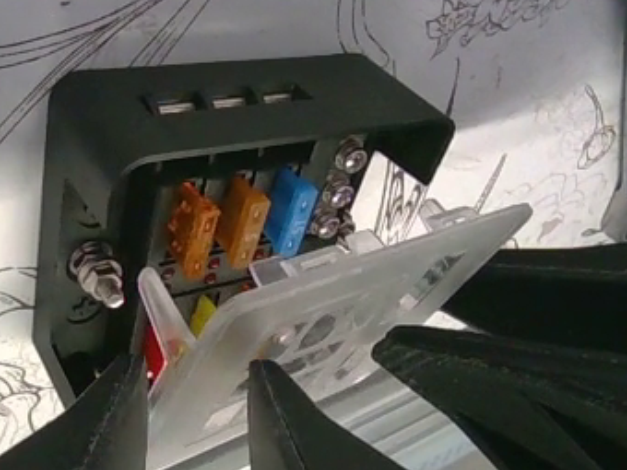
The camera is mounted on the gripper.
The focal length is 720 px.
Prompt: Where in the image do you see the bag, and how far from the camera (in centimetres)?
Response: I can't find the bag in this picture.

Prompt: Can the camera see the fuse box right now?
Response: Yes

